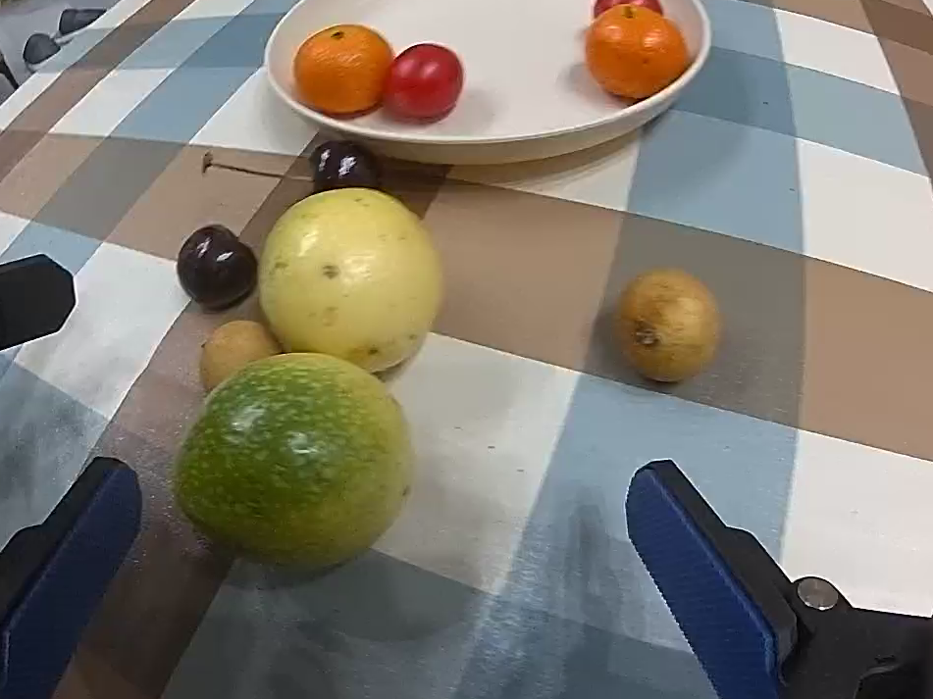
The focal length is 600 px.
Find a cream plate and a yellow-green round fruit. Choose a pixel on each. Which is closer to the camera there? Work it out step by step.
Cream plate: at (509, 5), depth ≈ 33.4 cm
Yellow-green round fruit: at (351, 266), depth ≈ 16.4 cm
Comparison: 16.4 < 33.4
Closer: yellow-green round fruit
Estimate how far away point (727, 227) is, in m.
0.21
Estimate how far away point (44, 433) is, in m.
0.22
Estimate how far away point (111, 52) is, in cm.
44.0
